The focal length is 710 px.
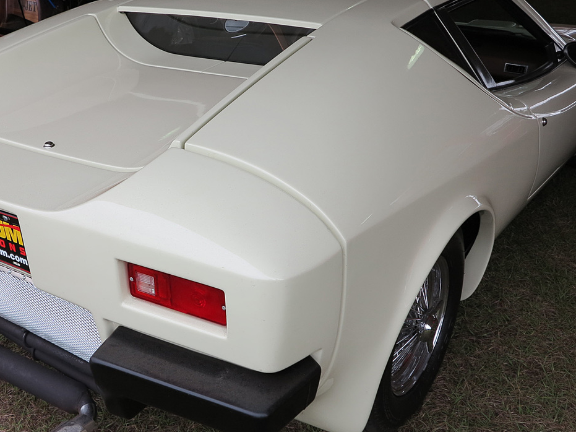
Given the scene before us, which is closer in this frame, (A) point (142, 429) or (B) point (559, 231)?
(A) point (142, 429)

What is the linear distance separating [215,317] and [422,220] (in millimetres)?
626

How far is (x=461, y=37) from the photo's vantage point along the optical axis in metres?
2.38

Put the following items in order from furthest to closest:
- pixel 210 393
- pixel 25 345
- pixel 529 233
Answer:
pixel 529 233 > pixel 25 345 > pixel 210 393

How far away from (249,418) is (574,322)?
1689 mm

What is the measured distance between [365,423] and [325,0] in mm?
1315

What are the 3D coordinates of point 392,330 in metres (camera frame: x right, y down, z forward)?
(0.25, 0.28, 1.76)

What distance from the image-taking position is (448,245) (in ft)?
6.85

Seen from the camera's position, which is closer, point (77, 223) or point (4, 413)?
point (77, 223)

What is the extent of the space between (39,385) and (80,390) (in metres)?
0.13

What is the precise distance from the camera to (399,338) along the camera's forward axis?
2.05 m

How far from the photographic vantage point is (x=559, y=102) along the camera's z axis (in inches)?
110

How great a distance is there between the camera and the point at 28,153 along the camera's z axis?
1.87m

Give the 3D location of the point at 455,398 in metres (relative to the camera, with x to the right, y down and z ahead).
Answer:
(0.52, 0.57, 2.29)

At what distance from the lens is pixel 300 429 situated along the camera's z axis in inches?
84.4

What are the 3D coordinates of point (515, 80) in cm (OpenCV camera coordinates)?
(84, -51, 272)

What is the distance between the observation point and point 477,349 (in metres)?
2.52

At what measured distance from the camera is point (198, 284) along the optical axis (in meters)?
1.48

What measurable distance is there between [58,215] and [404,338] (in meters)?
1.07

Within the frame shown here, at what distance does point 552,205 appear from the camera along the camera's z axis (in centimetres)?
357

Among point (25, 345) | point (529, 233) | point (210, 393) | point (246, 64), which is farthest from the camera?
point (529, 233)

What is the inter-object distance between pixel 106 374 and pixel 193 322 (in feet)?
0.75
